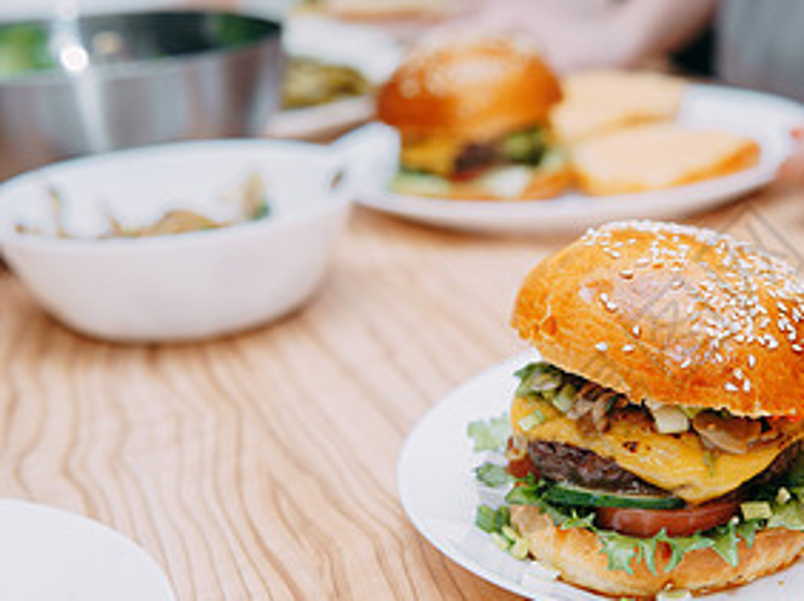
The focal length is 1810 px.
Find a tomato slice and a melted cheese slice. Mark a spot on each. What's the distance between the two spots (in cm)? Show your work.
Tomato slice: at (668, 519), depth ≈ 60.2 cm
Melted cheese slice: at (662, 451), depth ≈ 60.1 cm
Difference in the image plane ≈ 2.3 cm
Depth difference = 60.2 − 60.1 = 0.1 cm
Straight-line distance = √(difference in the image plane² + depth difference²) = √(2.3² + 0.1²) = 2.3 cm
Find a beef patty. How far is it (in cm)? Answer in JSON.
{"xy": [620, 477], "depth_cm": 60.9}
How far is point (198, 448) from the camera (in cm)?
72.2
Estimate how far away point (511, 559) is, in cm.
61.1
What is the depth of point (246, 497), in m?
0.683
